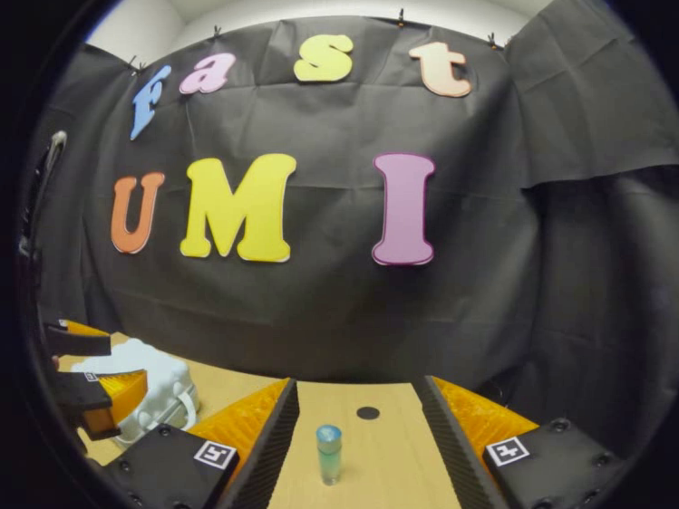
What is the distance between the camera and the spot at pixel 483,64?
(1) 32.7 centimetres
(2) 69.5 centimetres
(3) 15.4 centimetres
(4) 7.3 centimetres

2

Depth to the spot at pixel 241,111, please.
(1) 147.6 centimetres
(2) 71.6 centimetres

2

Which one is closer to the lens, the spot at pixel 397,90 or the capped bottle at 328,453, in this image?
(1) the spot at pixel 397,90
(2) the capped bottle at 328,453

2

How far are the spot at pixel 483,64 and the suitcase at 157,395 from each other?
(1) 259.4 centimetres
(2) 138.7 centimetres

2

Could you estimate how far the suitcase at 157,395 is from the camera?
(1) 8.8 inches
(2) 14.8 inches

2

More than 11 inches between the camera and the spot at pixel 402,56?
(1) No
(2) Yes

2

